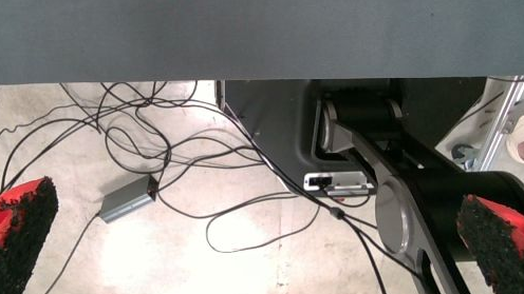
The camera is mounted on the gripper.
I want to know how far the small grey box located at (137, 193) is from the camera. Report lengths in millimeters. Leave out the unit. 1401
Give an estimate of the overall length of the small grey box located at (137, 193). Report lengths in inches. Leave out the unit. 8.8
